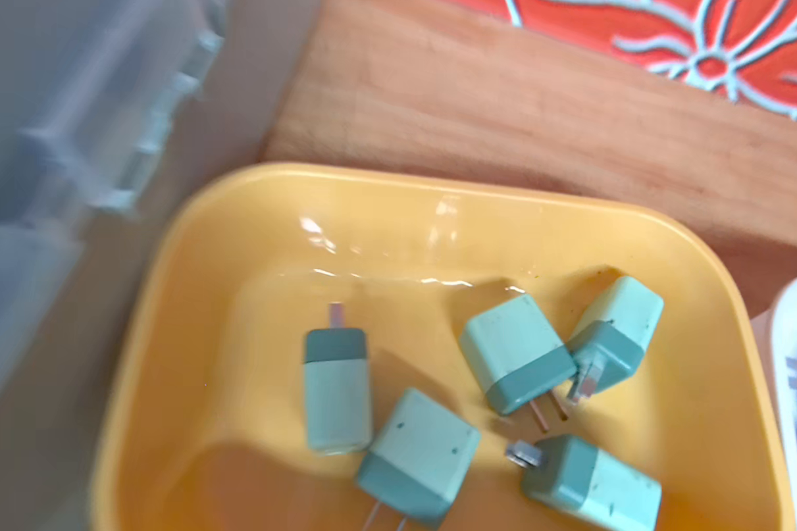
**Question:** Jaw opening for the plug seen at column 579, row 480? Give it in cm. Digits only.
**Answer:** 2.7

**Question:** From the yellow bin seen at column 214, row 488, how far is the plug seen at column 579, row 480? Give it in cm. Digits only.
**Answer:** 15.6

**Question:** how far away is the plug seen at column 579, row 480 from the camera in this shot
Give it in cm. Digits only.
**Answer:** 18.2

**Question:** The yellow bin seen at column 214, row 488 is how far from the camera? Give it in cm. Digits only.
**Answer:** 19.4

